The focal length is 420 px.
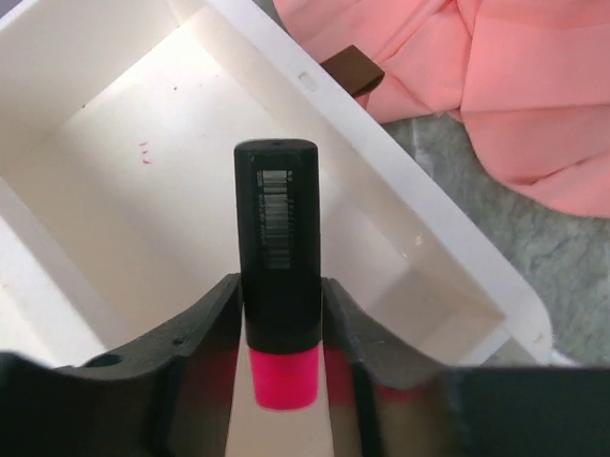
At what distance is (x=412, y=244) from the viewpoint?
0.185 metres

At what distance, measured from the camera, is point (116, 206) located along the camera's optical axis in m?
0.236

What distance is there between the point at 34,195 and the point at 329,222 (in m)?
0.172

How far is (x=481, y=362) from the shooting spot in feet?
0.469

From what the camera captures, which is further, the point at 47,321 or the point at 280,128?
the point at 280,128

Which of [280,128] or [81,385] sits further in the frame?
[280,128]

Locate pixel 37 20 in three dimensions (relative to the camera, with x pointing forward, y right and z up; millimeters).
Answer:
(194, -125, 97)

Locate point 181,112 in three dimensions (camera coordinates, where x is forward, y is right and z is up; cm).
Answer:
(24.2, -7.2, 6.7)

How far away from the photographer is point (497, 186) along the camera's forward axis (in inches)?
14.62

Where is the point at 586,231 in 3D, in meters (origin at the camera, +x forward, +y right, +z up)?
(0.357, 0.241, -0.003)

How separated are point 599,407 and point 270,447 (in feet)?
0.673

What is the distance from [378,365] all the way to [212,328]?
4.2cm

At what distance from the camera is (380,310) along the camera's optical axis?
8.34 inches

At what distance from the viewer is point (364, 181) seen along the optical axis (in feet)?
0.594

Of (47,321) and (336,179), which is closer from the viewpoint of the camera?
(47,321)

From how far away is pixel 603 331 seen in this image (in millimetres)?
344

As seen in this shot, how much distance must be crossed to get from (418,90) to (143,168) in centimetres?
24.7

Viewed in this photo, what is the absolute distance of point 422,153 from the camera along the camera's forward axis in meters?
0.384

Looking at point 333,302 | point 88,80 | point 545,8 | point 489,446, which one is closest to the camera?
point 489,446

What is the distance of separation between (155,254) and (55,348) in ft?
0.322

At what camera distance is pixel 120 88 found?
0.812 feet

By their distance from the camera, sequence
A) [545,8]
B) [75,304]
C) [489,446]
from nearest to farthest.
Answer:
[489,446] → [75,304] → [545,8]

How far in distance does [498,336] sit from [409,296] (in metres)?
0.069
